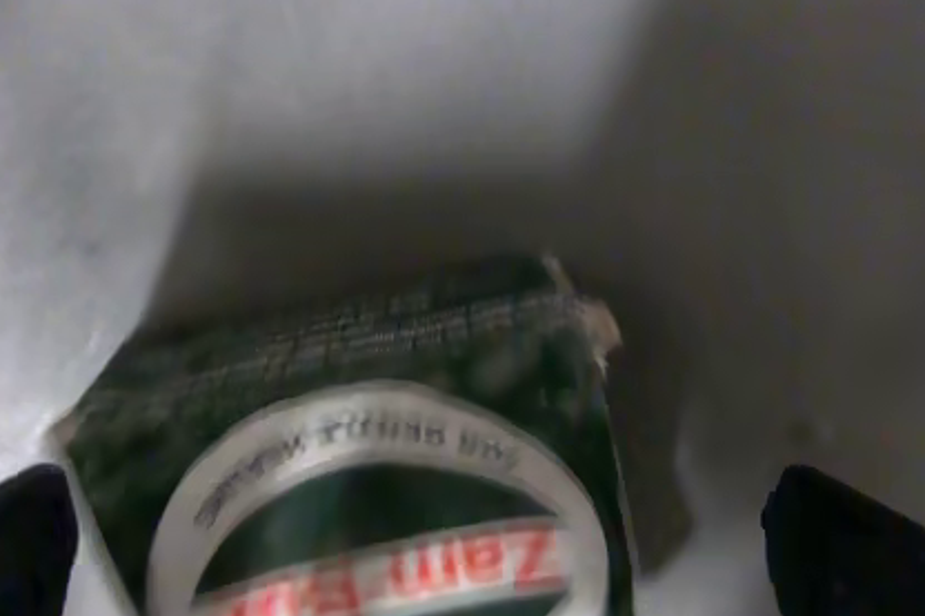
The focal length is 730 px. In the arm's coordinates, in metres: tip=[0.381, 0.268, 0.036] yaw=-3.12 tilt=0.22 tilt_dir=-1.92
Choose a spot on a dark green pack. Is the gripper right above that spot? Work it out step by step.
Dark green pack: pixel (363, 408)
Where the gripper would land: (407, 510)
Offset right in the image ≈ -0.006 m
Offset up in the image ≈ 0.021 m
Image right, in the arm's axes = (cos(yaw), sin(yaw)) = (cos(-3.12), sin(-3.12)) = (-1.000, -0.022)
Image up, in the arm's axes = (-sin(yaw), cos(yaw)) = (0.022, -1.000)
Move = offset right · image right + offset up · image up = -0.006 · (-1.000, -0.022) + 0.021 · (0.022, -1.000) = (0.006, -0.021) m
Target = tip + move = (0.381, 0.268) + (0.006, -0.021) = (0.387, 0.247) m
Length of the move = √(0.006² + (-0.021)²) = 0.022 m
Lined up (within 0.02 m)? 0.022 ≥ 0.02, so no
